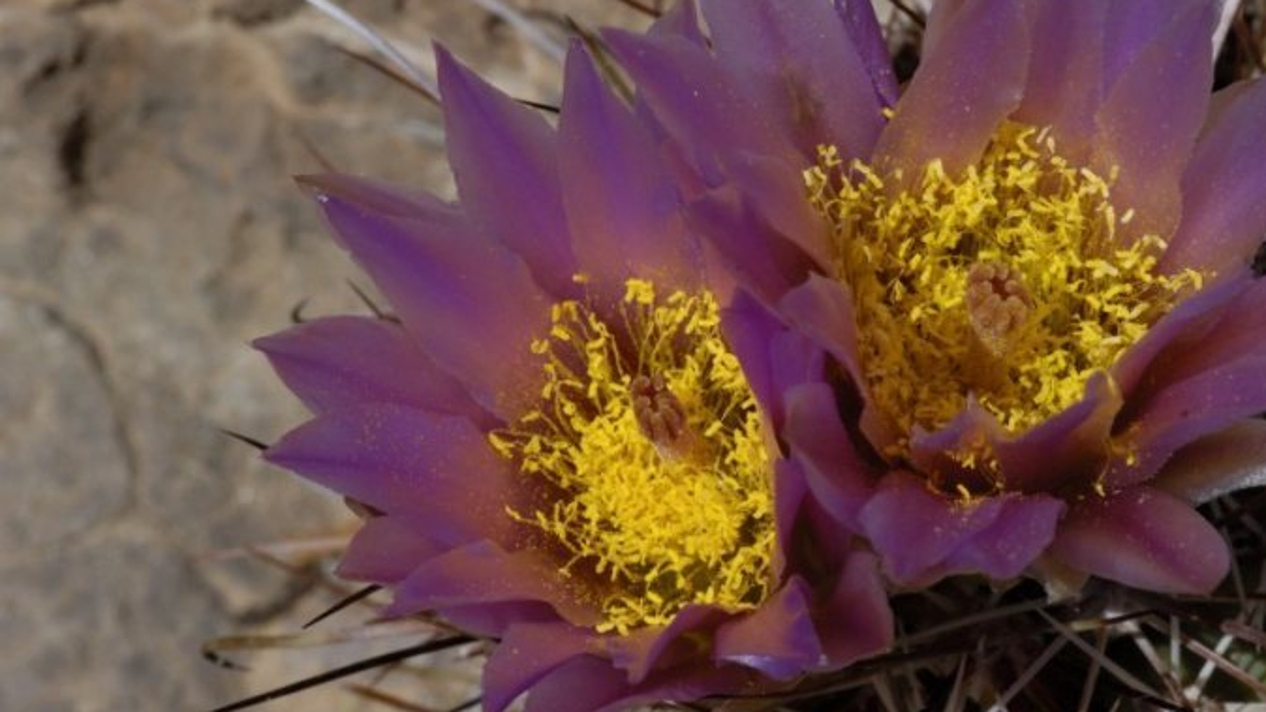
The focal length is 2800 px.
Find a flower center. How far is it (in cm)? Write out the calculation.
Pixel: (990, 278)
Edges: (840, 263), (1197, 286)
Span in pixels = √((1197 - 840)² + (286 - 263)²) = 358 px
Actual span ≈ 3.2 cm
Distance = focal length × actual span / span in pixels = 2800 × 3.2 / 358 = 25.0 cm
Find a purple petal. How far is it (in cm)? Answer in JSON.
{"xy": [772, 8], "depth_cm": 24.6}
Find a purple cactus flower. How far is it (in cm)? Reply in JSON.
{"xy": [1020, 228], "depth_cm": 25.5}
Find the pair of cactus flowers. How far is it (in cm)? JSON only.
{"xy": [840, 309], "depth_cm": 22.8}
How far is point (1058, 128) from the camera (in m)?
0.25
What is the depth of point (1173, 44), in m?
0.24
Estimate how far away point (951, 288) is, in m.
0.25
